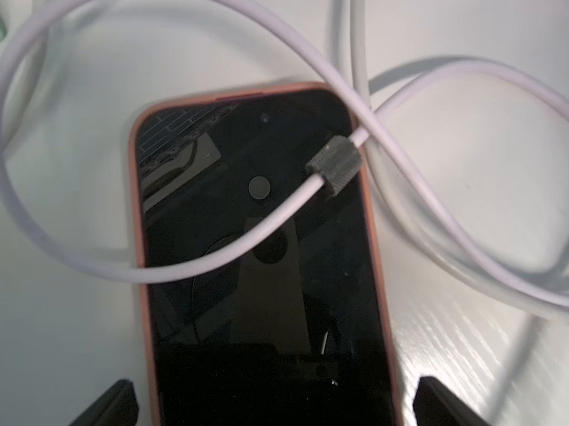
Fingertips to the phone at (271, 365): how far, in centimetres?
0.7 centimetres
